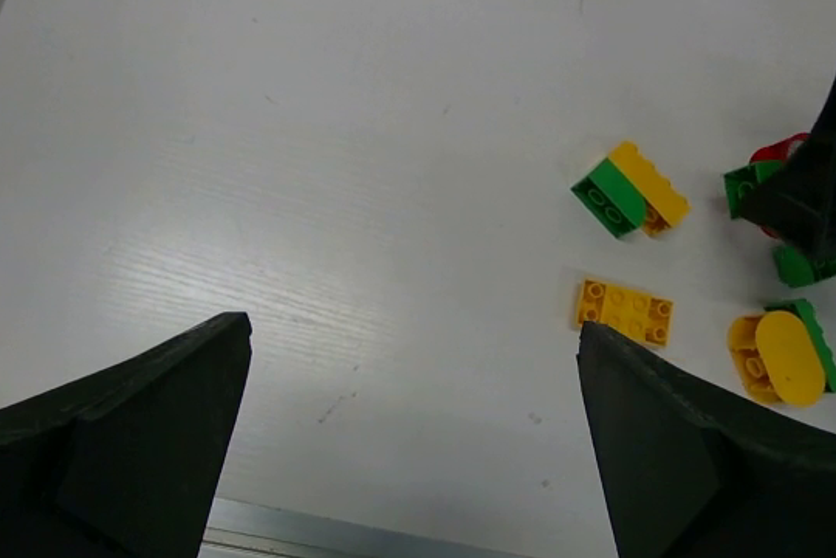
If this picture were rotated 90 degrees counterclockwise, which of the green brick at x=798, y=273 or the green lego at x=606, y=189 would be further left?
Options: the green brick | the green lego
the green lego
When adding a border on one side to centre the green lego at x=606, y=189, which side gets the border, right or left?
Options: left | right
right
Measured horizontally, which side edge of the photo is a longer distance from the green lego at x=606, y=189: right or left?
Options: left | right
left
